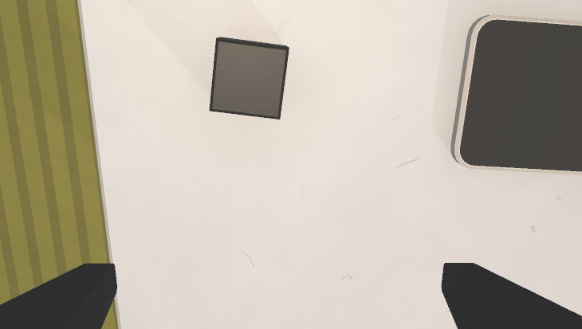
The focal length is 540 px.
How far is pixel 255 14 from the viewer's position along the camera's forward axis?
0.234m

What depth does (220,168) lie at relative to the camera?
250mm

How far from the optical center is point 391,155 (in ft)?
0.829

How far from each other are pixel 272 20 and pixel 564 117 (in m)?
0.137

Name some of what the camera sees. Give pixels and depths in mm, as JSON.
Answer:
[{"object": "phone", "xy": [542, 97], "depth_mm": 242}, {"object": "cube", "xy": [248, 77], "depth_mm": 212}]

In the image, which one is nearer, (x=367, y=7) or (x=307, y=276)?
(x=367, y=7)

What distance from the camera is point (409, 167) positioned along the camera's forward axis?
0.836ft

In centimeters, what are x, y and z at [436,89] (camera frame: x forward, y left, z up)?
(24.6, -6.6, 3.4)

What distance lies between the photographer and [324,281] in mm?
267

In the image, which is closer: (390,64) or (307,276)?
(390,64)

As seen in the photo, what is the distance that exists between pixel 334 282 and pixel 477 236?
0.074 meters

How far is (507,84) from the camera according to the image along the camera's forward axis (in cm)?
23.9

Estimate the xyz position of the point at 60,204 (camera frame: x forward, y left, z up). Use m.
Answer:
(1.028, 0.438, -0.076)

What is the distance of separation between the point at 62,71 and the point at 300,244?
845 millimetres

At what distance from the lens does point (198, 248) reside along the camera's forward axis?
0.259 metres

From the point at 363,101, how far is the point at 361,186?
0.040 metres

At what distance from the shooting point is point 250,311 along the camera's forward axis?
0.268 meters
